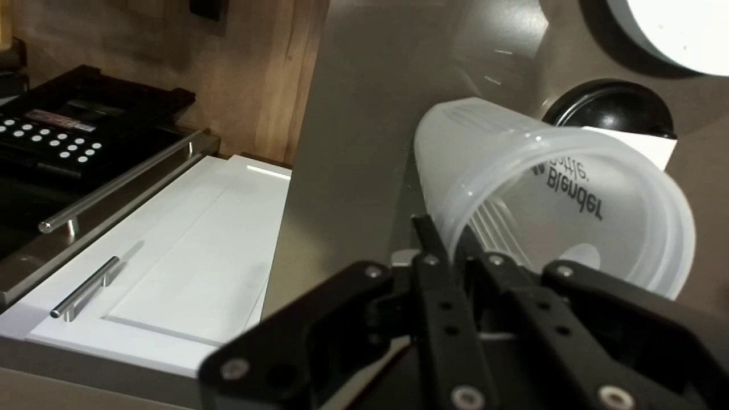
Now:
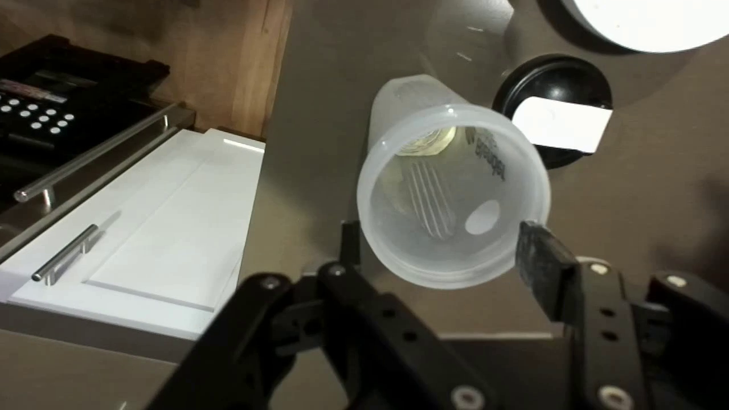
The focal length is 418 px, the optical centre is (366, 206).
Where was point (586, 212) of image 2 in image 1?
hidden
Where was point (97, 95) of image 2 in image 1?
[125, 124]
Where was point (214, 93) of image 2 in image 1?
[238, 119]
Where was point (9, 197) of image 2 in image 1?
[34, 228]
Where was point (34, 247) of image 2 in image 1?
[55, 279]
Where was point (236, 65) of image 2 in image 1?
[260, 91]
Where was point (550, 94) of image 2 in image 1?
[603, 123]
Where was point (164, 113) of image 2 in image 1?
[189, 140]
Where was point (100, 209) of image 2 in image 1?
[123, 239]
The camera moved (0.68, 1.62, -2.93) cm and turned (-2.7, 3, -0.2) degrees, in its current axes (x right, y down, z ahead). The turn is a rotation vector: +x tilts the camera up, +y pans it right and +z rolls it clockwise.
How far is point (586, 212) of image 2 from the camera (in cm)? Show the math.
In image 1: hidden, so can't triangulate
Depth by eye ≈ 41.1 cm
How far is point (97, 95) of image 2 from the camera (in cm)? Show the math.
In image 1: (125, 124)
Lens distortion: small
Without the rotation = (125, 124) rotated by (2.7, -3, 0.2) degrees = (92, 99)
Disparity in x = 92 - 97 = -5 px, too small to triangulate
Depth by eye ≈ 101.7 cm
